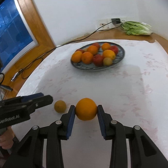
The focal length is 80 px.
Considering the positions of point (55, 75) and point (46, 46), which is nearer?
point (55, 75)

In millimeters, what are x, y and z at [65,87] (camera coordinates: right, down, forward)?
(-49, 8, 205)

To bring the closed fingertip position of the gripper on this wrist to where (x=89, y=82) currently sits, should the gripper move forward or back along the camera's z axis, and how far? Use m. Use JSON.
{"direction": "forward", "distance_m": 0.062}

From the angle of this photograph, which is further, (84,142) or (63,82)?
(63,82)

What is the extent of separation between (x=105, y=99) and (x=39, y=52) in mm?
562

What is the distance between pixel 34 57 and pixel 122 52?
0.58 meters

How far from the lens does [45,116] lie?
0.16 m

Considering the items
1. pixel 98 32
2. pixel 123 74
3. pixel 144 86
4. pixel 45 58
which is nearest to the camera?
pixel 144 86

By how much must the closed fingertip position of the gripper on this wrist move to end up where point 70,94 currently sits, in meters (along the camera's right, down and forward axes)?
(-0.037, -0.018, 0.057)

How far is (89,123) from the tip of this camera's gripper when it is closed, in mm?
29

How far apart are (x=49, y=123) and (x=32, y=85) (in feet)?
0.64

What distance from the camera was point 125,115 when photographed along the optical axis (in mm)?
116

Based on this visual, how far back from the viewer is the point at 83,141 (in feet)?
0.36

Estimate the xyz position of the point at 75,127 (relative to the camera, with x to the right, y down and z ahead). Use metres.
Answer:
(-0.015, 0.080, 0.130)

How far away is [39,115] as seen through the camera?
169 mm

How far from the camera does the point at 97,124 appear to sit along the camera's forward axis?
0.12m

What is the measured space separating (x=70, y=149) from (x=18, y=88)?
0.42 meters

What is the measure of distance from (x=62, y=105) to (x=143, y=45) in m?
0.36

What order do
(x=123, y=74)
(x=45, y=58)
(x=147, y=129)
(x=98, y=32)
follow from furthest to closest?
(x=98, y=32), (x=45, y=58), (x=123, y=74), (x=147, y=129)

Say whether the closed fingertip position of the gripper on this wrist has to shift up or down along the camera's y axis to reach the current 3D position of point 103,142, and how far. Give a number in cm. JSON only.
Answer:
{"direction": "down", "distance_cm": 5.2}

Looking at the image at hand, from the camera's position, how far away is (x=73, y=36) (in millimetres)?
488

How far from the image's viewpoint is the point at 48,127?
0.237 ft

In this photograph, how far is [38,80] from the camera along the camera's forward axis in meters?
0.27

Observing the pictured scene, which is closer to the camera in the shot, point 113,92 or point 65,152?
point 65,152

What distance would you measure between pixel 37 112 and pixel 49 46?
1.543 feet

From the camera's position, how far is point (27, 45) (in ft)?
1.63

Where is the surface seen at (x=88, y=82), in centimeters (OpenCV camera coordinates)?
(1.2, -0.5, 19.1)
